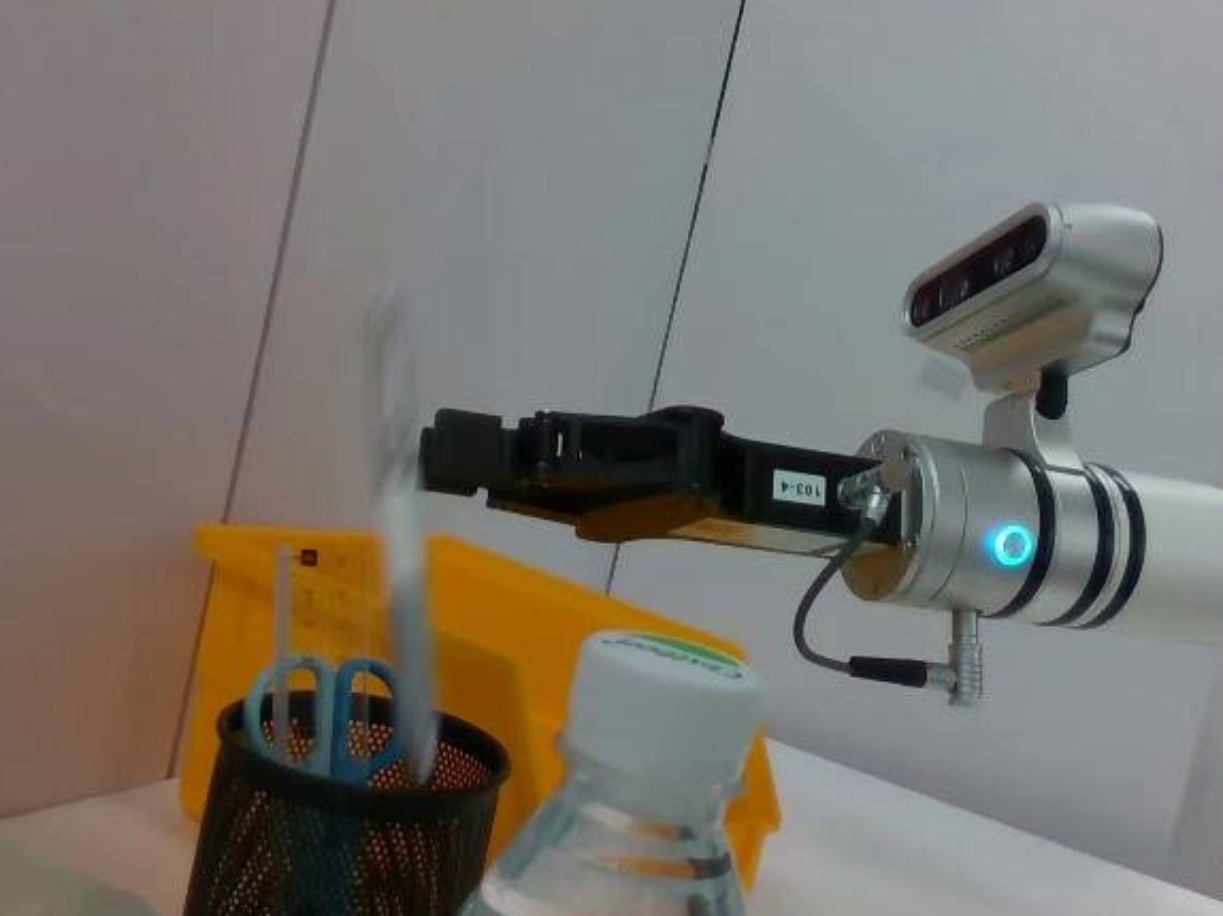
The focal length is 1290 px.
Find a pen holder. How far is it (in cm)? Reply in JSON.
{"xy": [314, 863], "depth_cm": 33.5}
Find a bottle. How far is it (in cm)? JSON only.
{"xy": [621, 868], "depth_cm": 21.1}
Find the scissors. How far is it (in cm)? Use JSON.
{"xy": [333, 729], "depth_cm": 38.4}
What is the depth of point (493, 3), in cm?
65.0
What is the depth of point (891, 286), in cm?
87.5
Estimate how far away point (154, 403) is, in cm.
51.3
